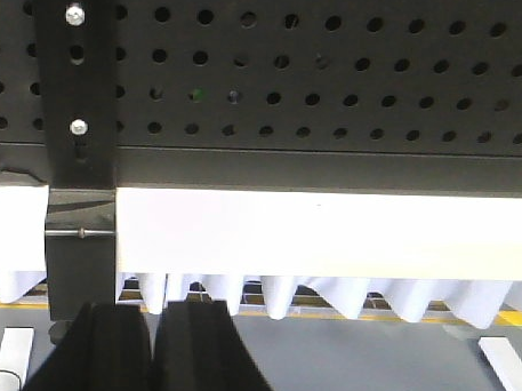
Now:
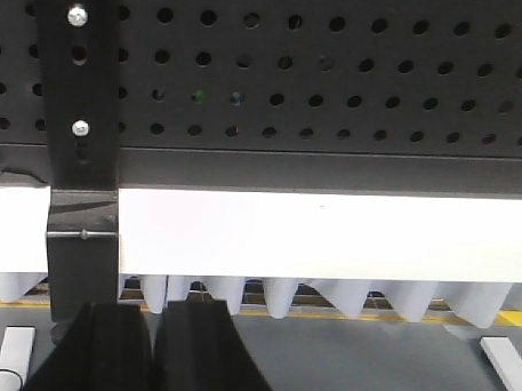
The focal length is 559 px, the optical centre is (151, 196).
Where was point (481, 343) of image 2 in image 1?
[480, 343]
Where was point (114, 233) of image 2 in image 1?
[112, 232]
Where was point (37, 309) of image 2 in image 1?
[35, 309]
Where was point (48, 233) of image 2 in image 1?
[46, 232]
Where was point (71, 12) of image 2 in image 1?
[69, 11]
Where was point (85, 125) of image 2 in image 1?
[83, 124]
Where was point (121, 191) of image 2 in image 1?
[119, 190]
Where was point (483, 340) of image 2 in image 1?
[482, 340]
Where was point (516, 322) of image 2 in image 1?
[515, 323]
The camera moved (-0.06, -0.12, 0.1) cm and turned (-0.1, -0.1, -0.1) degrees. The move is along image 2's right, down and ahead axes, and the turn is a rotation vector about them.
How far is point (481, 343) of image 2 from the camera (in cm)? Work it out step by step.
In image 1: (480, 343)
Lens distortion: small
Without the rotation = (480, 343) rotated by (0.1, 0.1, 0.1) degrees = (481, 343)
Shift in x = 481 - 481 = 0 px, too small to triangulate
Estimated depth: about 126.8 cm
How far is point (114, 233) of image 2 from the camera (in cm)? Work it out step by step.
In image 1: (112, 232)
Lens distortion: small
Without the rotation = (112, 232) rotated by (0.1, 0.1, 0.1) degrees = (113, 231)
Shift in y = 231 - 233 = -2 px, too small to triangulate
Estimated depth: about 24.0 cm
